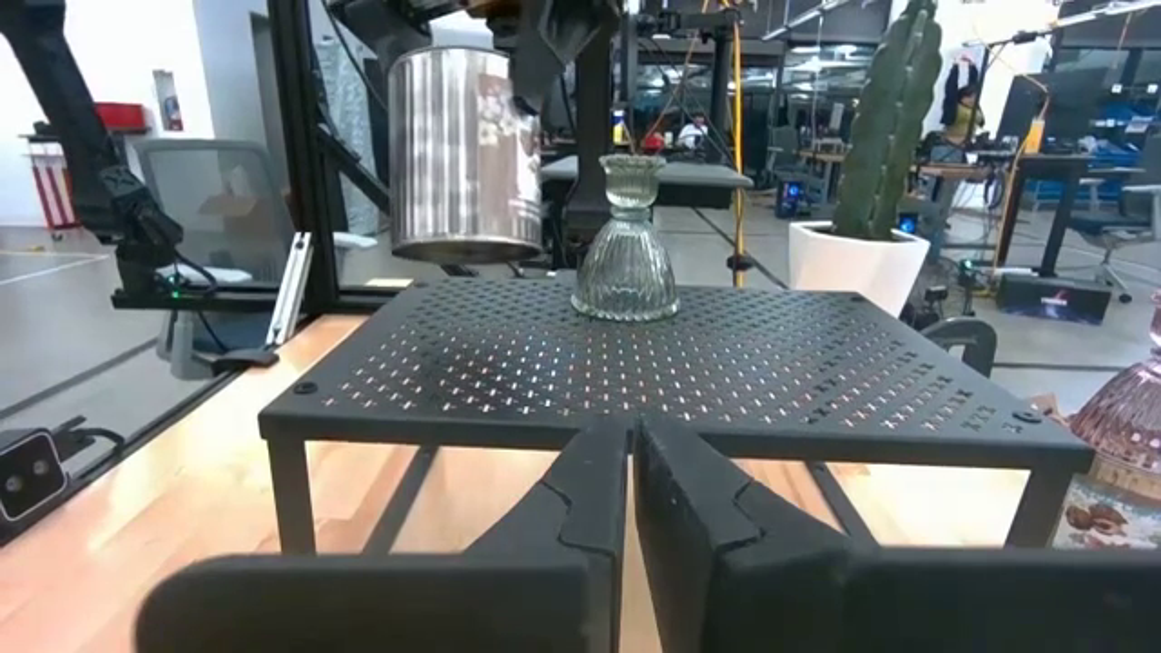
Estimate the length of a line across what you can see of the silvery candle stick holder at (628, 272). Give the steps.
Real size ≈ 9.8 cm
Edges: (625, 155), (625, 320)
Size in the image = 320 - 155 = 165 px
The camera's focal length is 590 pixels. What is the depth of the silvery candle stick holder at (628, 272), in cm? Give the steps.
Distance from the camera = focal length · real size / size in the image = 590 · 9.8 / 165 = 35.0 cm
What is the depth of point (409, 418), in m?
0.228
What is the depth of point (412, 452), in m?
0.464
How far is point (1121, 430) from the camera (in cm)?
30.7
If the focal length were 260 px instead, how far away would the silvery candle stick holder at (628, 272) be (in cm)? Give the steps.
Distance from the camera = focal length · real size / size in the image = 260 · 9.8 / 165 = 15.4 cm
